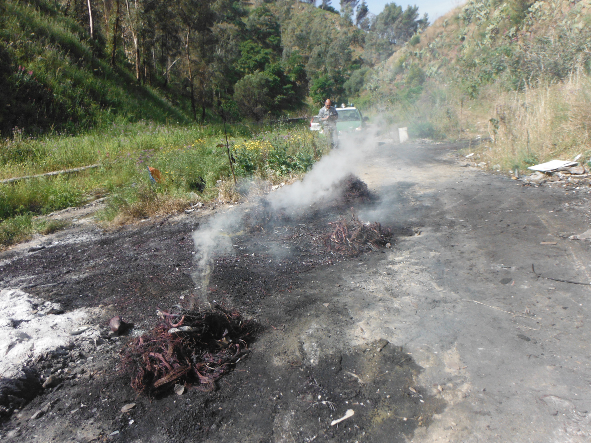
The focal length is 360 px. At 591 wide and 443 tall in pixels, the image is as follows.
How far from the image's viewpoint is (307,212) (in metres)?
5.80

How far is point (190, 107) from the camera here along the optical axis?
25.1 meters

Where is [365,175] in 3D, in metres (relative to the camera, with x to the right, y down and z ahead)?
(1.67, -1.10, 8.52)

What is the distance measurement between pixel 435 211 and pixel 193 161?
5.18 meters

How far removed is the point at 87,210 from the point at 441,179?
742 centimetres

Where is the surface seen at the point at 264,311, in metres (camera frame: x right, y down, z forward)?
(-0.29, 0.86, 3.43)

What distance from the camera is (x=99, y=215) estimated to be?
6.44m

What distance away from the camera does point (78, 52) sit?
1661 cm

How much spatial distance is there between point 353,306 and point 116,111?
15.3 meters

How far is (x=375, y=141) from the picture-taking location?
14.3 meters

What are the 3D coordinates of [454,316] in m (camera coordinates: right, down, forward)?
(1.38, 0.83, 3.12)

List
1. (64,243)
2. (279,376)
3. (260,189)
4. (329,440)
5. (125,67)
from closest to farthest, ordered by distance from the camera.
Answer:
(329,440) → (279,376) → (64,243) → (260,189) → (125,67)

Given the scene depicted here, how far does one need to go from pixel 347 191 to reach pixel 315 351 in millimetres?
3765

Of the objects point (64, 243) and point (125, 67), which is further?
point (125, 67)

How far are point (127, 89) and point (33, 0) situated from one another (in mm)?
5975

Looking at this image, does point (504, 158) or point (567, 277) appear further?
point (504, 158)

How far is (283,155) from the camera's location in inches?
313

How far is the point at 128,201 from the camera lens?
6816 millimetres

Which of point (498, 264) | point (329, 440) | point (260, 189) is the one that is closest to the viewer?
point (329, 440)

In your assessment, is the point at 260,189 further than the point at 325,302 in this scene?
Yes

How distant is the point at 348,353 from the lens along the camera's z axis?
9.19ft

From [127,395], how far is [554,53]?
45.3 feet

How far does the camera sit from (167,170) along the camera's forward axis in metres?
7.78
